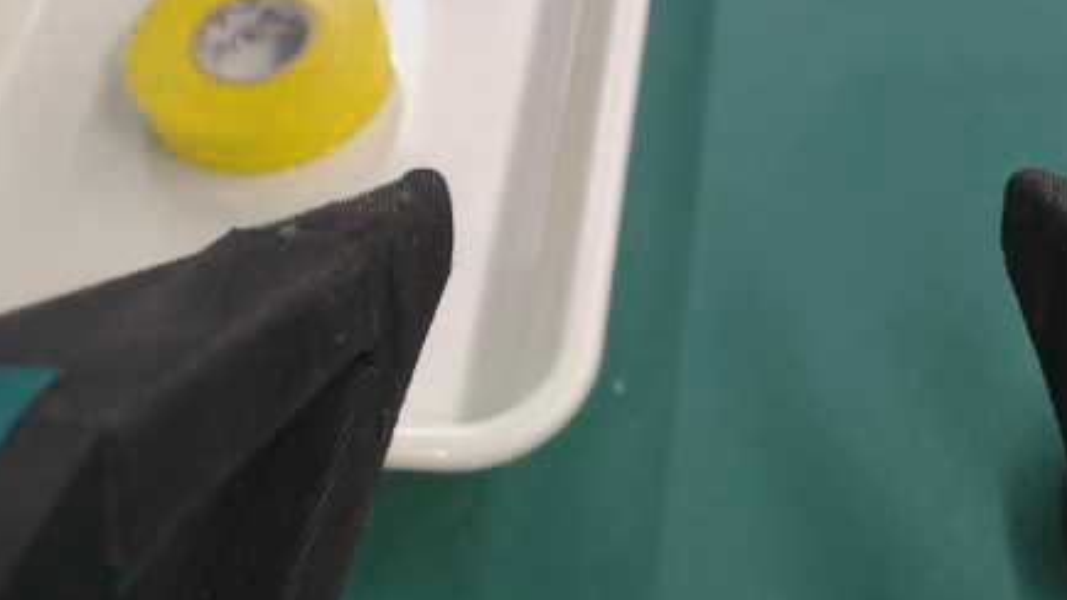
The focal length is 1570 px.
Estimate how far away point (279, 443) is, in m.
0.133
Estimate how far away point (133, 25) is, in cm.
50.1
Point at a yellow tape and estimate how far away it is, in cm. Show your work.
Location: (261, 55)
Opposite edges: (135, 100), (380, 19)
Apparent size = √((380 - 135)² + (100 - 19)²) = 258 px
Real size ≈ 7.5 cm
Depth = focal length × real size / apparent size = 1570 × 7.5 / 258 = 45.6 cm
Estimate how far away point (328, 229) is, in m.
0.136
